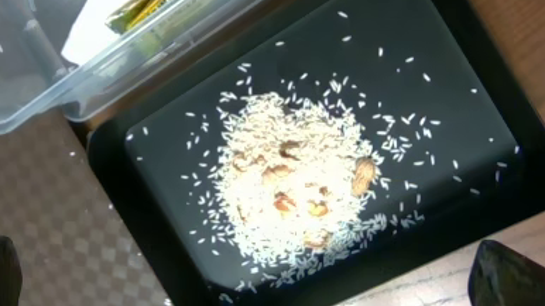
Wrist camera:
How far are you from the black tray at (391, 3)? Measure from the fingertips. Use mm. 258
